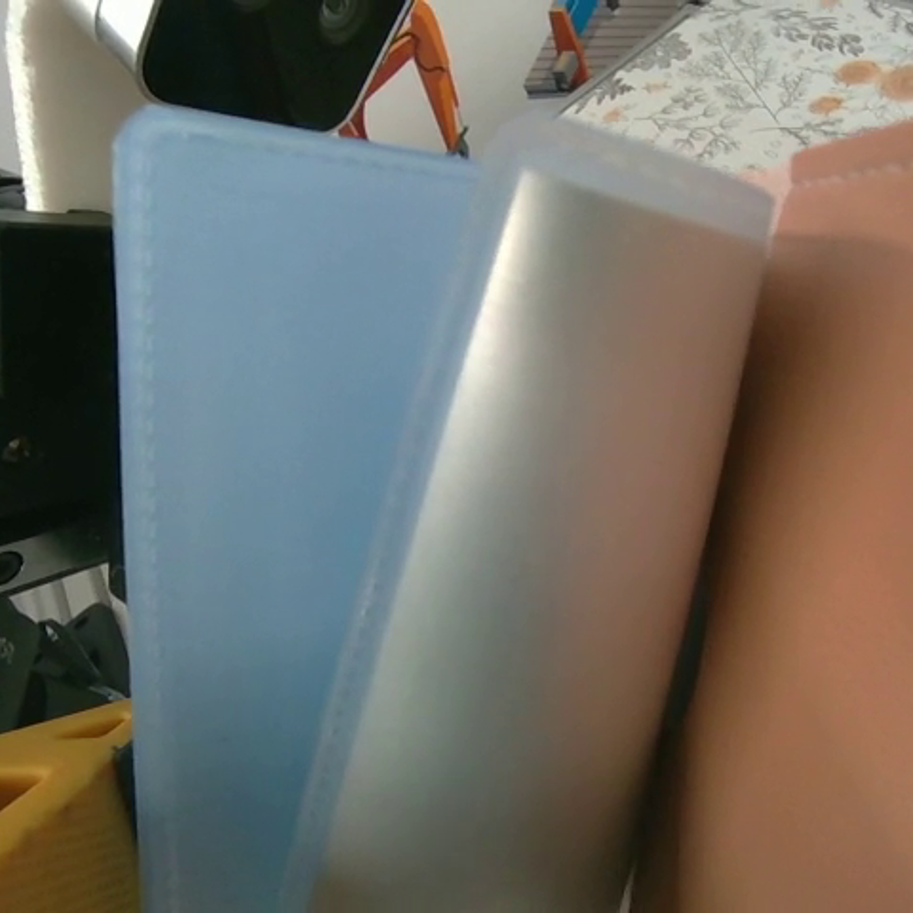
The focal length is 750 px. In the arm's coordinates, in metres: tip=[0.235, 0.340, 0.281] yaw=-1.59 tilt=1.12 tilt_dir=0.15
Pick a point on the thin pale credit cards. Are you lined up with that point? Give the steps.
Thin pale credit cards: pixel (546, 550)
Spot straight below the gripper: (533, 728)
Offset right in the image ≈ 0.015 m
Offset up in the image ≈ 0.001 m
Image right, in the arm's axes = (cos(yaw), sin(yaw)) = (cos(-1.59), sin(-1.59)) = (-0.019, -1.000)
Image up, in the arm's axes = (-sin(yaw), cos(yaw)) = (1.000, -0.019)
Move = offset right × image right + offset up × image up = 0.015 × (-0.019, -1.000) + 0.001 × (1.000, -0.019) = (0.001, -0.015) m
Goal = tip + move = (0.235, 0.340) + (0.001, -0.015) = (0.236, 0.325) m
Distance to move = √(0.001² + (-0.015)²) = 0.015 m
Lined up (within 0.02 m)? 0.015 < 0.02, so yes
